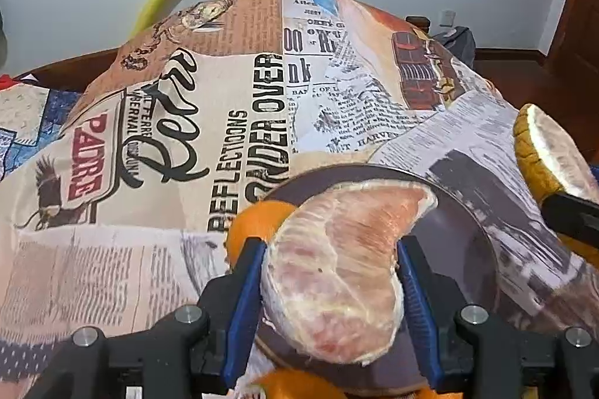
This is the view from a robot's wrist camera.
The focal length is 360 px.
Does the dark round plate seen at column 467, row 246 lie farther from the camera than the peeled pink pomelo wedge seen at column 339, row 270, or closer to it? farther
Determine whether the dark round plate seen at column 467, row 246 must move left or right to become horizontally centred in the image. left
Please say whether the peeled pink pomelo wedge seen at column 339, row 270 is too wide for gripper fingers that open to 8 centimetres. No.
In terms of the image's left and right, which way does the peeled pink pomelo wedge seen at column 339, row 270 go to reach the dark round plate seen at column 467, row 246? right
